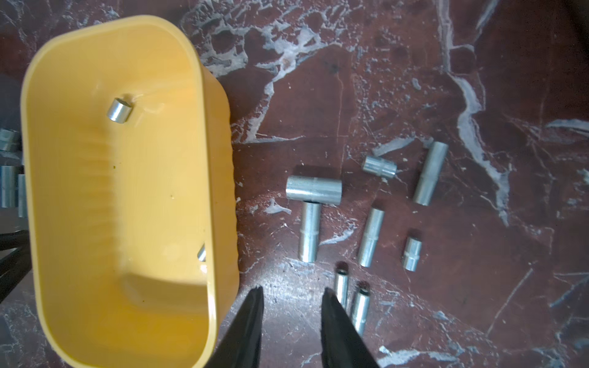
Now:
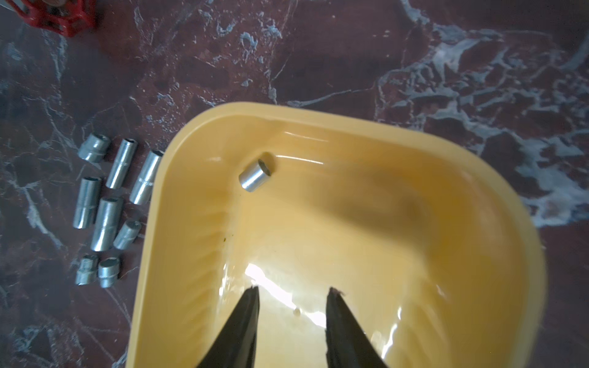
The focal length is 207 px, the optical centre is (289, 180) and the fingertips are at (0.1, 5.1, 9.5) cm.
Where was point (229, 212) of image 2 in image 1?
[112, 145]
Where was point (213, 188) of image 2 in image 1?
[85, 122]
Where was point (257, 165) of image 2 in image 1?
[116, 101]
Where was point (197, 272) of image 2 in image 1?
[88, 186]
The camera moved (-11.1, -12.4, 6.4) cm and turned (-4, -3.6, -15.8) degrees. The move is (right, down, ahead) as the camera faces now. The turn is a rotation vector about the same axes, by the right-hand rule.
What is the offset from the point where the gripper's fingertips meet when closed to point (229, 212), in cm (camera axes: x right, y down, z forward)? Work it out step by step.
In image 1: (112, 145)
Lens distortion: small
With the camera's turn undone = (112, 145) rotated by (4, 3.6, 15.8) degrees = (147, 88)
Shift in y = 88 - 212 = -124 px
Pixels from centre = 88 - 180 = -92 px
Depth = (focal length · move down - pixels from centre · move ahead) / shift = (207 · (-12.4) - (-92) · 6.4) / (-124) = (-2566.8 - (-588.8)) / (-124) = -1978 / (-124) = 16.0 cm
Right of the camera ≈ -4.6 cm
Down from the camera ≈ 2.3 cm
Offset = (right, down, depth) - fingertips = (-4.6, 2.3, 16.0) - (0.1, 5.1, 9.5) = (-4.7, -2.8, 6.5) cm
Between the fingers? no
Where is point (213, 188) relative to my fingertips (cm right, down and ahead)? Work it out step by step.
In image 1: (85, 122)
Lens distortion: small
With the camera's turn undone = (85, 122) rotated by (4, 3.6, 15.8) degrees = (128, 59)
Shift in y = 59 - 188 = -129 px
Pixels from centre = 59 - 180 = -121 px
Depth = (focal length · move down - pixels from centre · move ahead) / shift = (207 · (-12.4) - (-121) · 6.4) / (-129) = (-2566.8 - (-774.4)) / (-129) = -1792.4 / (-129) = 13.9 cm
Right of the camera = (x - centre x) · depth / focal length = (213 - 289) · 13.9 / 207 = -5.1 cm
Down from the camera = (y - centre y) · depth / focal length = (188 - 180) · 13.9 / 207 = 0.5 cm
Offset = (right, down, depth) - fingertips = (-5.1, 0.5, 13.9) - (0.1, 5.1, 9.5) = (-5.2, -4.6, 4.4) cm
Between the fingers? no
